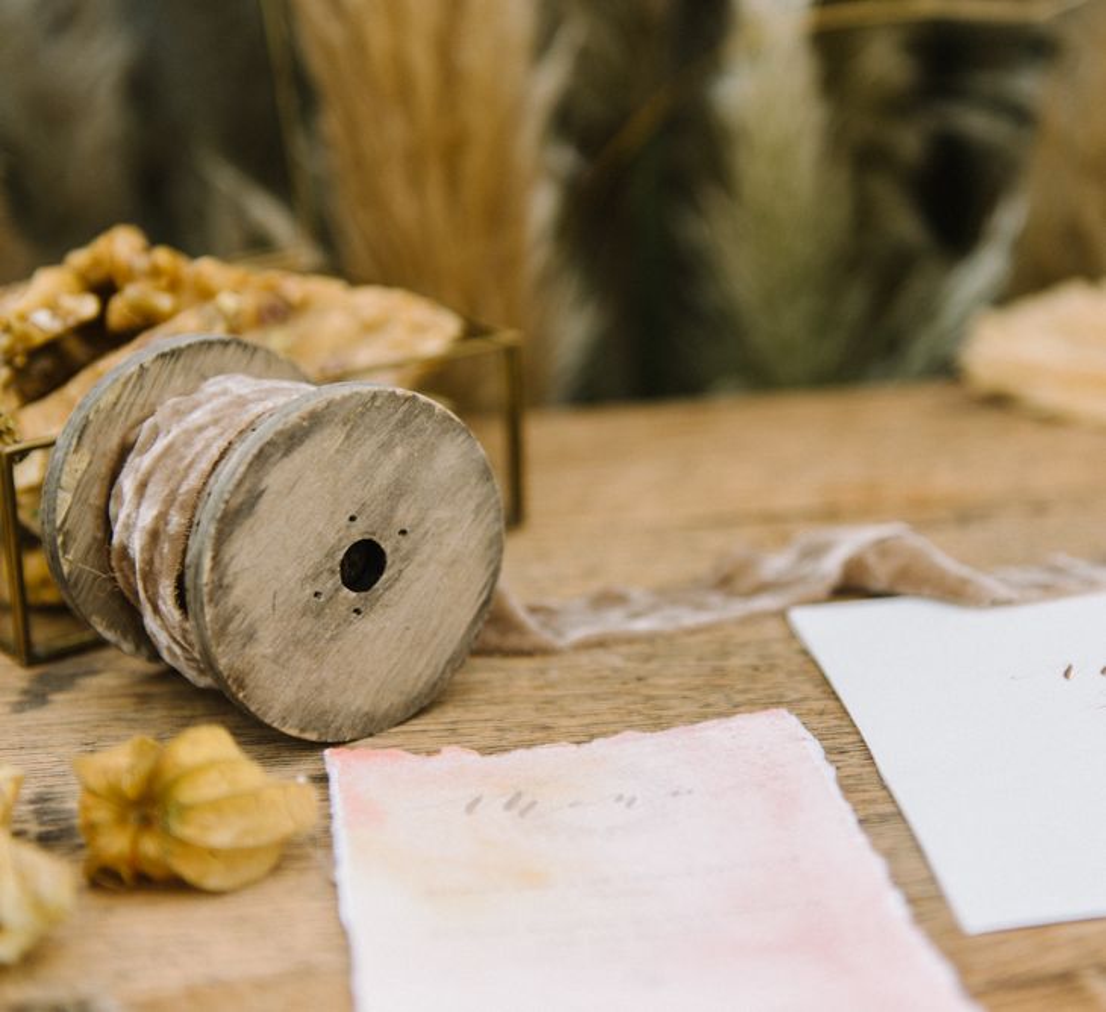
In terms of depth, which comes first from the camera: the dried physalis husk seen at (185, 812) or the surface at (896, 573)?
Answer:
The dried physalis husk seen at (185, 812), by the look of it.
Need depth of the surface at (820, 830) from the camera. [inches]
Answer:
Looks like 14.4in.
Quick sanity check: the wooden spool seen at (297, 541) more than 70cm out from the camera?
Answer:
no
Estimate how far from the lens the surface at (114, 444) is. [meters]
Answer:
Estimated at 0.400m.
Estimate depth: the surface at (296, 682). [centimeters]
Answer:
Around 38.3cm.
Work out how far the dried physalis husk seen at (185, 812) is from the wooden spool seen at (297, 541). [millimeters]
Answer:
It's about 54mm.
